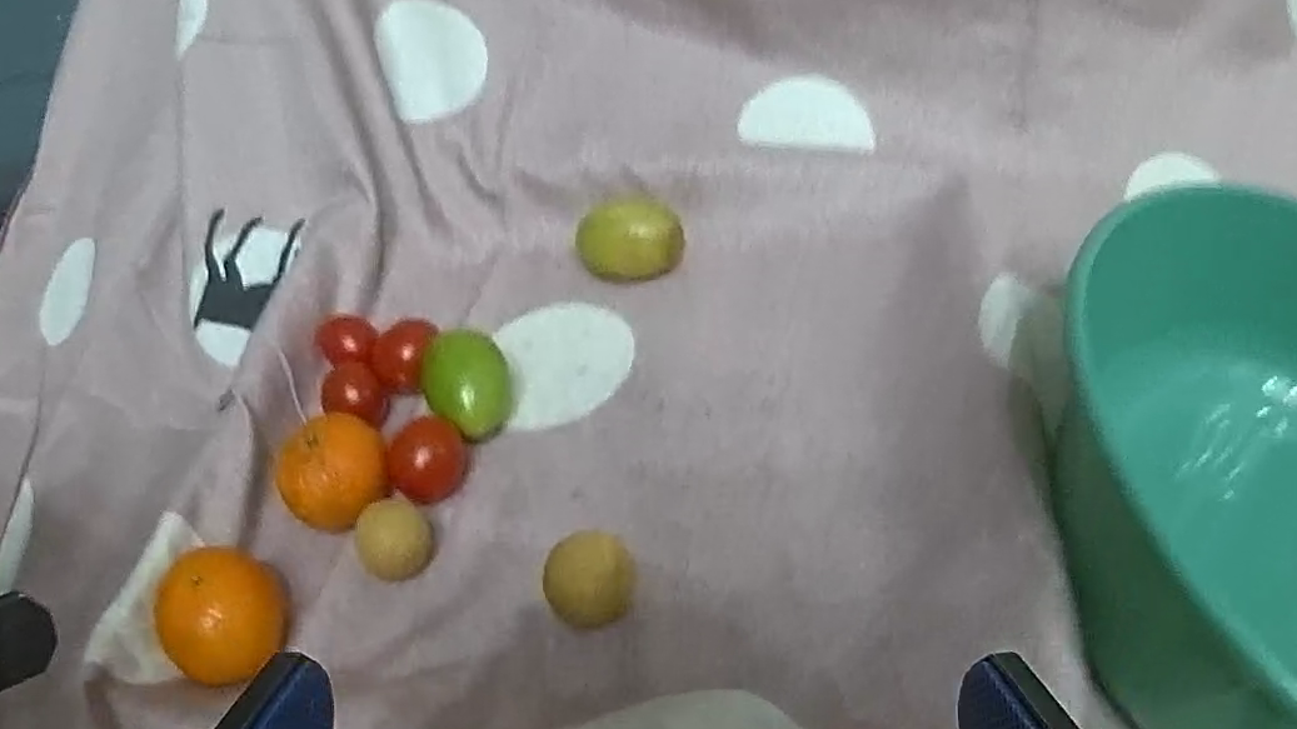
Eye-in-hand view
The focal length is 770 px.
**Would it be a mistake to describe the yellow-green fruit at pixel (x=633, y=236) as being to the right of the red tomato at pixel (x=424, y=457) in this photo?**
No

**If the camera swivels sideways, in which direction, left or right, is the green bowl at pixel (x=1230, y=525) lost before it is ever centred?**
Left

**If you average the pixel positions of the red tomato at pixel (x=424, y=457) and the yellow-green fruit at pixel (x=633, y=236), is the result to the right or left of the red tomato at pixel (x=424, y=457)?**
Right

